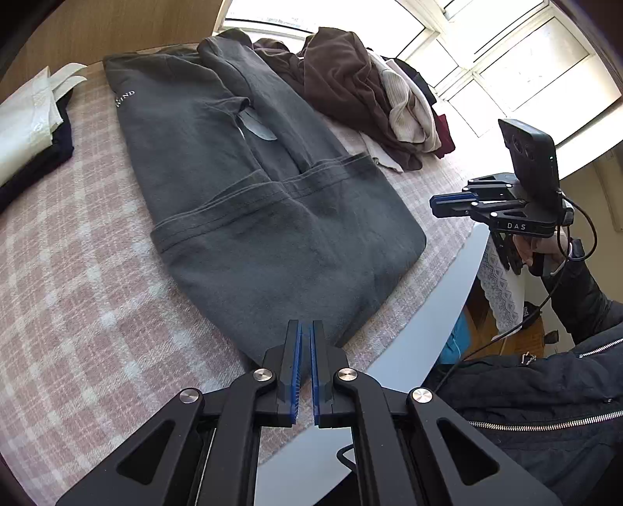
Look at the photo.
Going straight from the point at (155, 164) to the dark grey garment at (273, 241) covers 4.8 inches.
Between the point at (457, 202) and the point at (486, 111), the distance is 60.2 inches.
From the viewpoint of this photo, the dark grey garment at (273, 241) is 7.0 inches away.
